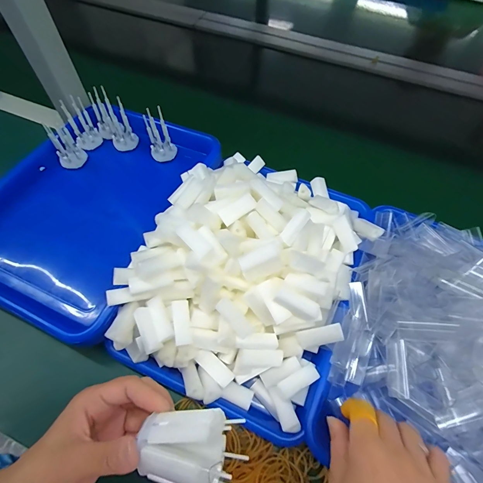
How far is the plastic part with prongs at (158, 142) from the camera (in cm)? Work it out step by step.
Edges: (146, 108), (168, 161)
True size: about 8.5 cm
Apparent size = sqrt((168 - 146)^2 + (161 - 108)^2) = 57 px
Focal length: about 310 px
Depth = focal length * true size / apparent size = 310 * 8.5 / 57 = 46.2 cm
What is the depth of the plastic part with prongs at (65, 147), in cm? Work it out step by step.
Edges: (43, 125), (83, 165)
True size: about 8.3 cm
Apparent size = sqrt((83 - 43)^2 + (165 - 125)^2) = 57 px
Depth = focal length * true size / apparent size = 310 * 8.3 / 57 = 45.1 cm
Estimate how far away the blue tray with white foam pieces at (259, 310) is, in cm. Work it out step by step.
Edges: (291, 169), (187, 395)
True size: about 29.7 cm
Apparent size = sqrt((291 - 187)^2 + (395 - 169)^2) = 249 px
Depth = focal length * true size / apparent size = 310 * 29.7 / 249 = 37.0 cm
